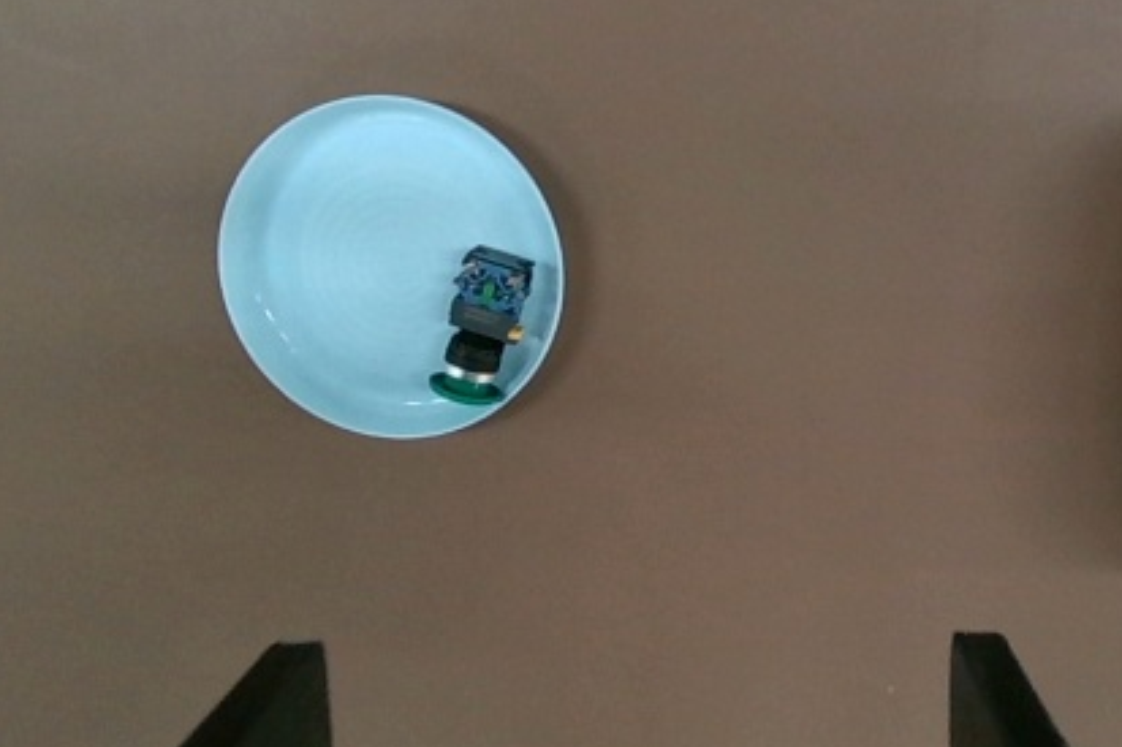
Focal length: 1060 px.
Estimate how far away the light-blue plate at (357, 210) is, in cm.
55.2
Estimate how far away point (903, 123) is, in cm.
54.2
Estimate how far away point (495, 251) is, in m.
0.559
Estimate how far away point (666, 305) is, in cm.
56.8
